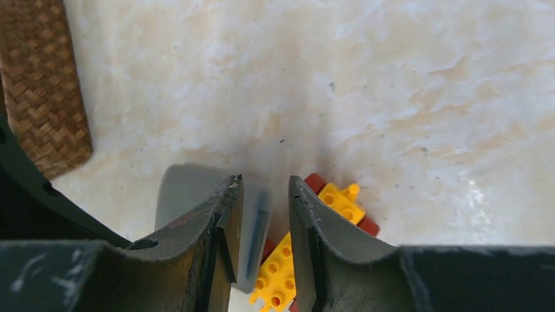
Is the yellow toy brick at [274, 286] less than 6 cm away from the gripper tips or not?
no
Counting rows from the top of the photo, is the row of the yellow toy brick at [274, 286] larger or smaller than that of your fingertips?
larger
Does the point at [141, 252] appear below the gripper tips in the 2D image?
yes
